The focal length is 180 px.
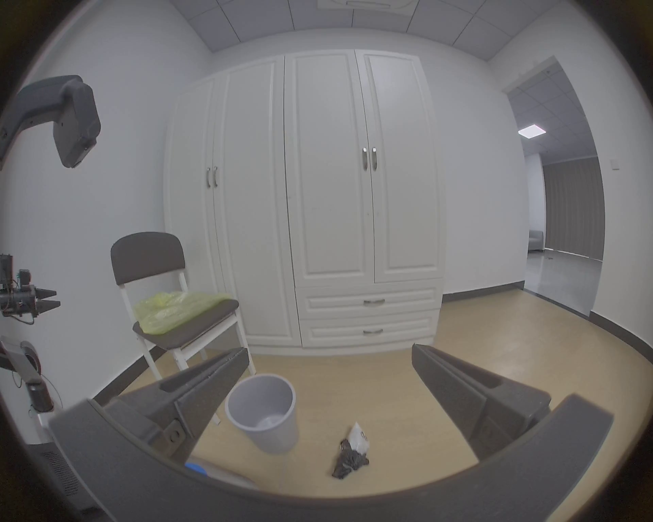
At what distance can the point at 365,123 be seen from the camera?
703 millimetres

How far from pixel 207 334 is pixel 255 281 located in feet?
1.21

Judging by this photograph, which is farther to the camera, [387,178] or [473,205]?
[473,205]

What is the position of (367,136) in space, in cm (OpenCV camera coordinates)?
(19.5, -59.5, 71.7)

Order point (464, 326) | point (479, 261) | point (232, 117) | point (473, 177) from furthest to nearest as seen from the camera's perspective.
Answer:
point (479, 261), point (473, 177), point (464, 326), point (232, 117)

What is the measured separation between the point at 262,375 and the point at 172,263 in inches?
27.60

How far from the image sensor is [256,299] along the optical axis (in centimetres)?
89.5

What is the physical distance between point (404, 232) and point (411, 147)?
426 mm

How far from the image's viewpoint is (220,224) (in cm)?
81.5

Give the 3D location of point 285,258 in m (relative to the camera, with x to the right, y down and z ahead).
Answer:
(-0.199, -0.017, 0.844)

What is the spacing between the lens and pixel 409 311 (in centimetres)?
88.8

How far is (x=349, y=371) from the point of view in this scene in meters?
0.83

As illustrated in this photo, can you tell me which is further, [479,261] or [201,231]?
[479,261]

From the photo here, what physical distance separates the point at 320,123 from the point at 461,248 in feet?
4.93

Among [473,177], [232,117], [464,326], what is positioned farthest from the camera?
[473,177]

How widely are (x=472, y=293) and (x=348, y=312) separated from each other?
146.3cm

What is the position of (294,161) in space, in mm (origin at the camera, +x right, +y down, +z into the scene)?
(-151, -466, 751)

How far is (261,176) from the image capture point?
767 mm

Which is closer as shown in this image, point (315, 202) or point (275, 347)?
point (315, 202)

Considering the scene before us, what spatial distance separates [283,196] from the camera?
0.79m

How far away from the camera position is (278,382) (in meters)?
0.54

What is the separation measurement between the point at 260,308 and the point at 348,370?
1.899 feet

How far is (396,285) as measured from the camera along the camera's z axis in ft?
2.82
